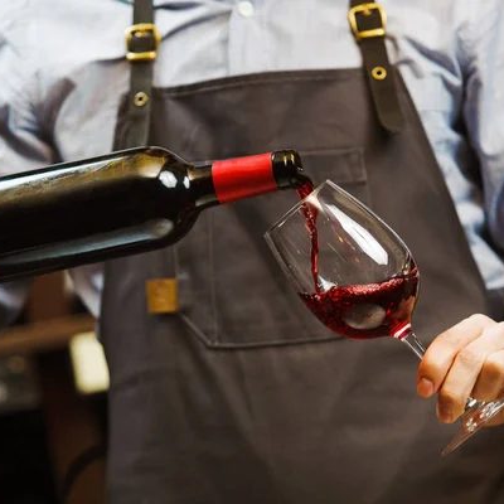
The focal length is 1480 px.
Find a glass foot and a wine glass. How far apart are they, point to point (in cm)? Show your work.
Glass foot: at (476, 418), depth ≈ 103.7 cm
Wine glass: at (358, 276), depth ≈ 103.4 cm
Gap in the image plane ≈ 13.0 cm
Depth gap = 103.7 - 103.4 = 0.3 cm
Distance = √(gap in the image plane² + depth gap²) = √(13.0² + 0.3²) = 13.0 cm
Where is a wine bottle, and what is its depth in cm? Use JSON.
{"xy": [80, 212], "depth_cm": 106.6}
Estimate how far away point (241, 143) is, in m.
1.26
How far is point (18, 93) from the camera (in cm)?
130.8
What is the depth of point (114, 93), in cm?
128.3
